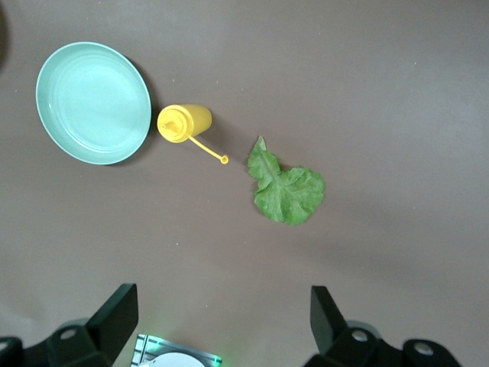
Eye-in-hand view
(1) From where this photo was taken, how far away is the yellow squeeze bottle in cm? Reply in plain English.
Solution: 36.4cm or so.
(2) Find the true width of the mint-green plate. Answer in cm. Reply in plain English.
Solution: About 19.8cm across.
